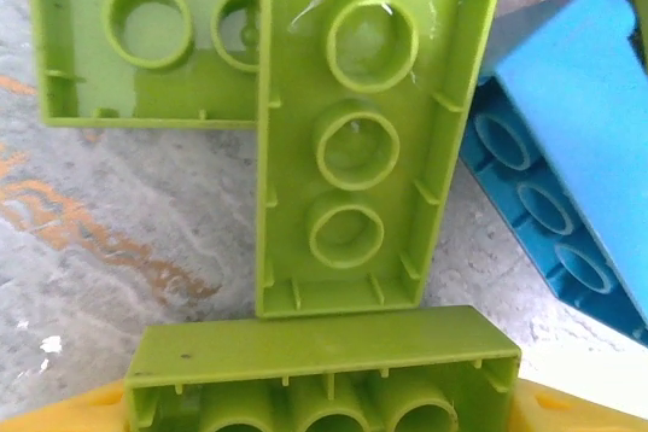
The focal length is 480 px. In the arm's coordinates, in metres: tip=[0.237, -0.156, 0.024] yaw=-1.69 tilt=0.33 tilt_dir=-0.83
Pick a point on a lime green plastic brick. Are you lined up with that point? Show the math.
Lime green plastic brick: at (371, 415)
Spot straight below the gripper: (326, 408)
Gap right in the image ≈ 0.006 m
Gap up in the image ≈ 0.003 m
Image right, in the arm's axes = (cos(yaw), sin(yaw)) = (cos(-1.69), sin(-1.69)) = (-0.119, -0.993)
Image up, in the arm's axes = (-sin(yaw), cos(yaw)) = (0.993, -0.119)
Move = gap right * image right + gap up * image up = 0.006 * (-0.119, -0.993) + 0.003 * (0.993, -0.119) = (0.002, -0.006) m
Target = tip + move = (0.237, -0.156) + (0.002, -0.006) = (0.239, -0.162) m
Length of the move = sqrt(0.002^2 + (-0.006)^2) = 0.006 m
Lined up (within 0.02 m)? 0.006 < 0.02, so yes
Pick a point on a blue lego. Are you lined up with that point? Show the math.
Blue lego: at (572, 150)
Spot straight below the gripper: (326, 408)
Gap right in the image ≈ 0.033 m
Gap up in the image ≈ 0.050 m
Image right, in the arm's axes = (cos(yaw), sin(yaw)) = (cos(-1.69), sin(-1.69)) = (-0.119, -0.993)
Image up, in the arm's axes = (-sin(yaw), cos(yaw)) = (0.993, -0.119)
Move = gap right * image right + gap up * image up = 0.033 * (-0.119, -0.993) + 0.050 * (0.993, -0.119) = (0.046, -0.039) m
Target = tip + move = (0.237, -0.156) + (0.046, -0.039) = (0.283, -0.195) m
Length of the move = sqrt(0.046^2 + (-0.039)^2) = 0.060 m
Lined up (within 0.02 m)? 0.060 >= 0.02, so no
